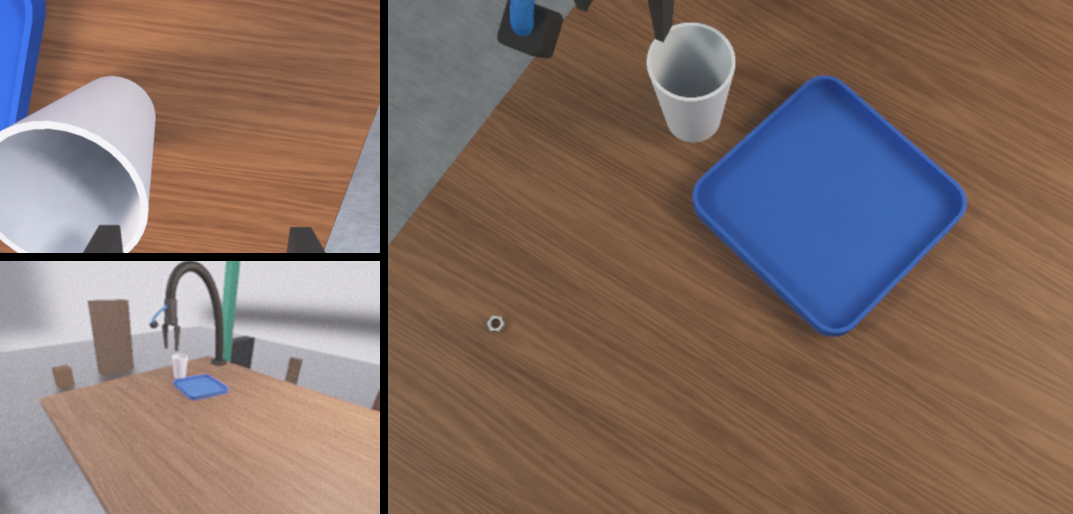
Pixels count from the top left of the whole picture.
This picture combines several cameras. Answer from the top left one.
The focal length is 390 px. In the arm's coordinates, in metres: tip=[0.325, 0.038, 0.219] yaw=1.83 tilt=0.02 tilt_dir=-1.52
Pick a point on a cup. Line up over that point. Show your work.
Cup: at (70, 172)
Where the gripper would land: (209, 122)
Offset right in the image ≈ -0.080 m
Offset up in the image ≈ -0.015 m
Image right, in the arm's axes = (cos(yaw), sin(yaw)) = (cos(1.83), sin(1.83)) = (-0.256, 0.967)
Image up, in the arm's axes = (-sin(yaw), cos(yaw)) = (-0.967, -0.256)
Move = offset right × image right + offset up × image up = -0.080 × (-0.256, 0.967) + (-0.015) × (-0.967, -0.256) = (0.035, -0.074) m
Target = tip + move = (0.325, 0.038) + (0.035, -0.074) = (0.360, -0.036) m
Distance to move = √(0.035² + (-0.074)²) = 0.082 m
Lined up before the move (within 0.02 m)? 0.082 ≥ 0.02, so no
